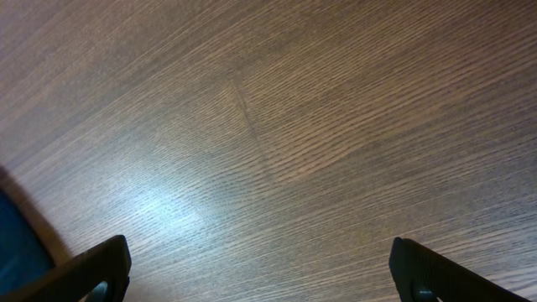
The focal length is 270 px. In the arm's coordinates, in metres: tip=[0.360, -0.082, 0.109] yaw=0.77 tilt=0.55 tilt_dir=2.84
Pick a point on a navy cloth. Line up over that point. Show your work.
Navy cloth: at (25, 257)
Where the gripper would land: (310, 203)
Gap right in the picture ≈ -0.300 m
Gap up in the picture ≈ -0.071 m
Picture right, in the arm's axes = (cos(yaw), sin(yaw)) = (cos(0.77), sin(0.77)) = (0.718, 0.696)
Picture up, in the arm's axes = (-sin(yaw), cos(yaw)) = (-0.696, 0.718)
Move = gap right × picture right + gap up × picture up = -0.300 × (0.718, 0.696) + (-0.071) × (-0.696, 0.718) = (-0.166, -0.260) m
Target = tip + move = (0.360, -0.082) + (-0.166, -0.260) = (0.194, -0.342) m
Length of the move = √((-0.166)² + (-0.260)²) = 0.308 m
Already lined up (within 0.02 m)? 0.308 ≥ 0.02, so no
